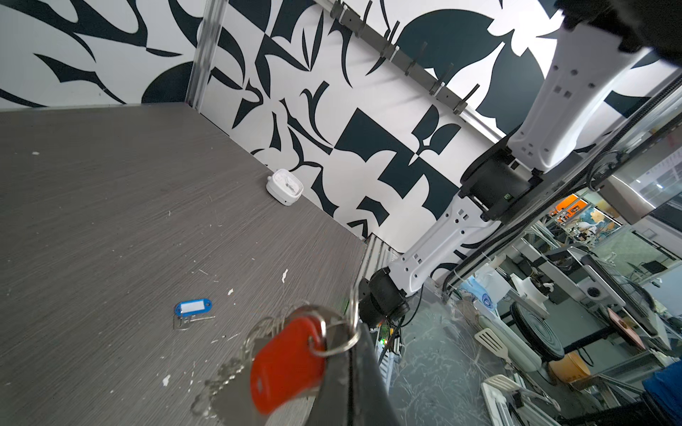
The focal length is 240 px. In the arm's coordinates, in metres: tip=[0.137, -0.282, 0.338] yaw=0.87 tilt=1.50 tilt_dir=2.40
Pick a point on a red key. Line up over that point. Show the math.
Red key: pixel (290, 379)
Where the gripper would land: below the picture
Gap right in the picture ≈ -0.015 m
Gap up in the picture ≈ -0.009 m (measured parallel to the ground, though from here the point appears above the landing spot)
Picture right, in the arm's axes = (cos(yaw), sin(yaw)) = (cos(0.87), sin(0.87)) = (0.645, 0.764)
Picture up, in the arm's axes = (-sin(yaw), cos(yaw)) = (-0.764, 0.645)
Move = gap right × picture right + gap up × picture up = -0.015 × (0.645, 0.764) + (-0.009) × (-0.764, 0.645) = (-0.003, -0.017) m
Target = tip + move = (0.137, -0.282) + (-0.003, -0.017) = (0.134, -0.299) m
Distance to move = √((-0.003)² + (-0.017)²) = 0.017 m
Lined up to begin with (within 0.02 m)? 0.017 < 0.02, so yes
